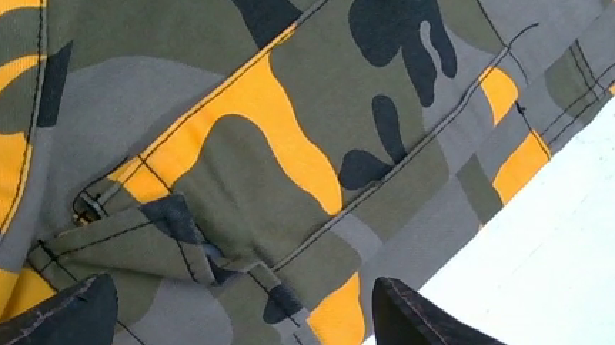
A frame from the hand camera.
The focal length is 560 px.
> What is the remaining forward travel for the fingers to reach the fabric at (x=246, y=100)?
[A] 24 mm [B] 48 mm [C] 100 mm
C
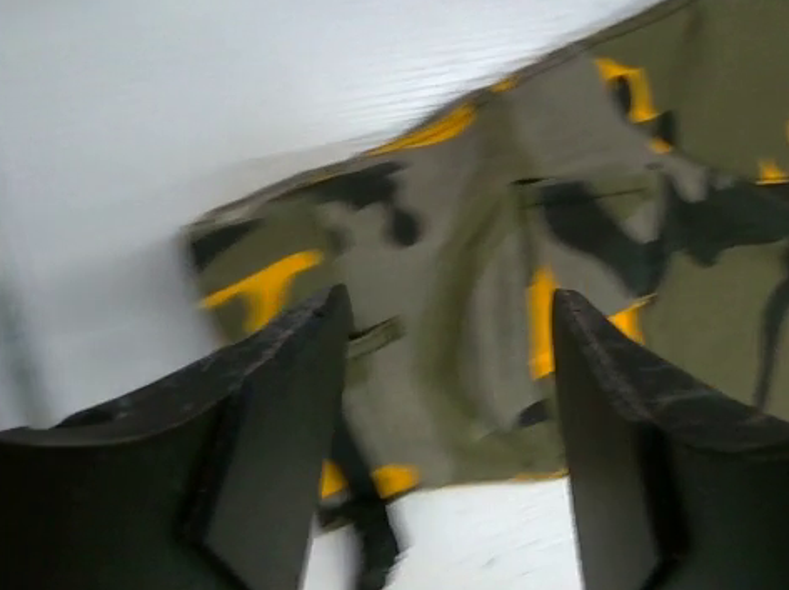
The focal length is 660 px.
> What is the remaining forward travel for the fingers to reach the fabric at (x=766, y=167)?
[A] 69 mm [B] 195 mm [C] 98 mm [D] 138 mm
D
